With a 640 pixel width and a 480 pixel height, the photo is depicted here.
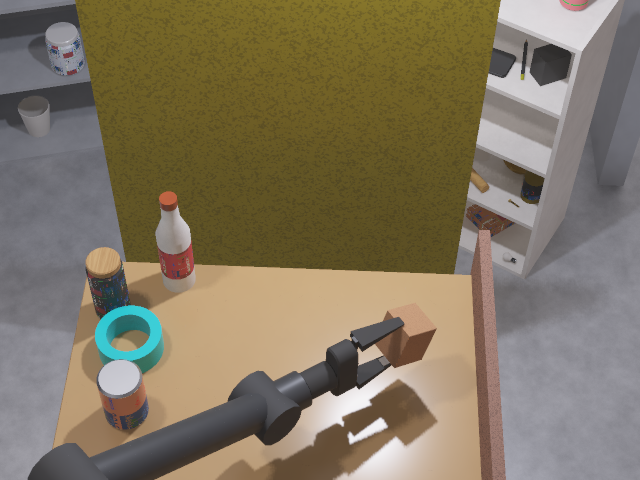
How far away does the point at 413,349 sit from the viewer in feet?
6.292

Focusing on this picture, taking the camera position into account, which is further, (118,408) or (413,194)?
(413,194)

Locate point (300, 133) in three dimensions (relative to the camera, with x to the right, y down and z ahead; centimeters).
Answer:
(-3.8, -20.5, 227.3)

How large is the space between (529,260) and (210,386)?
1.187 m

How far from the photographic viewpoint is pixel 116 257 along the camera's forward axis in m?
2.005

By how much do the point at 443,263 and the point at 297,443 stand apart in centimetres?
75.4

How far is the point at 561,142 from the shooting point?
2.631m

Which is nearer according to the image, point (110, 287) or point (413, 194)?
point (110, 287)

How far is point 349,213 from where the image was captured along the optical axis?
2.458 meters

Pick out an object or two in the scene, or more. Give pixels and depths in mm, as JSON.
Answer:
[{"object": "box", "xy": [407, 336], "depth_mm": 1884}]

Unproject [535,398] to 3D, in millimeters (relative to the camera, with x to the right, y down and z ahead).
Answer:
(511, 376, 2796)

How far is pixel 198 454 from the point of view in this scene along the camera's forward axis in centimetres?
164.9

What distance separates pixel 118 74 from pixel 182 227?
1.125 ft

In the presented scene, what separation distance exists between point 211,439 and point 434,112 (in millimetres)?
839

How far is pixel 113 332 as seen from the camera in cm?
206.7

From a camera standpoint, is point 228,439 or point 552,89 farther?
point 552,89

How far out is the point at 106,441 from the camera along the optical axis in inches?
76.93

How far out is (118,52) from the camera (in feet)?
6.969
